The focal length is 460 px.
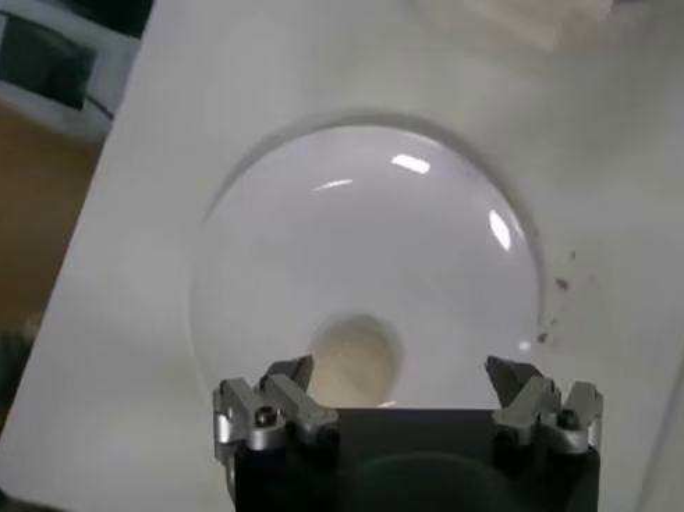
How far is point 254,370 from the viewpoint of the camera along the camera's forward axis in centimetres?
41.4

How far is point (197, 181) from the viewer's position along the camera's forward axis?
16.18 inches

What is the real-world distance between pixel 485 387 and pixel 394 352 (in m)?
0.09

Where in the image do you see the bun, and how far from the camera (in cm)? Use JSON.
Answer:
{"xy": [354, 356], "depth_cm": 41.4}

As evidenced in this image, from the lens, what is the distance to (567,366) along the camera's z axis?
418 millimetres

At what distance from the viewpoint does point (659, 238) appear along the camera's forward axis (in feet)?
1.37

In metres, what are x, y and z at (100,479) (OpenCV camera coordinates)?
(-0.211, 0.197, 0.417)

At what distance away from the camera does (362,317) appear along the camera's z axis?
413mm

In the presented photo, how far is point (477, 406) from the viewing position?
409 millimetres

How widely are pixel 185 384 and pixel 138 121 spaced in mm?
234

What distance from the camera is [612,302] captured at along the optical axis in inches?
16.48

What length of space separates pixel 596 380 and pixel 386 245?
0.24 meters

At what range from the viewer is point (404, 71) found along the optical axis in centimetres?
41.1

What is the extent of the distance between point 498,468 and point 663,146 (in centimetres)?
42.5

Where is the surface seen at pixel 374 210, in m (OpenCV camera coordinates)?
(0.030, -0.041, 0.409)

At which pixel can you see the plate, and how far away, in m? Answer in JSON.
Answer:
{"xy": [362, 266], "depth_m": 0.412}
